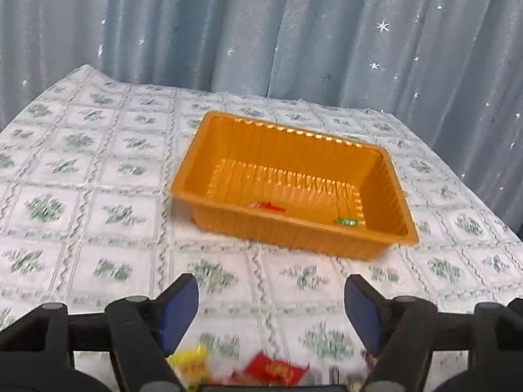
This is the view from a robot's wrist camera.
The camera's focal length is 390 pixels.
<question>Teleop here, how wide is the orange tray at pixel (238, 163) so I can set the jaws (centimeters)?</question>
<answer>27 centimeters</answer>
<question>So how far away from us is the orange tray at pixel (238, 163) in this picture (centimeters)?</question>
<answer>57 centimeters</answer>
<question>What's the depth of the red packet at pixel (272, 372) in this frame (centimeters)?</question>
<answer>29 centimeters</answer>
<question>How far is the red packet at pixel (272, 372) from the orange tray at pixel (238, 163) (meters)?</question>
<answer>0.34 meters</answer>
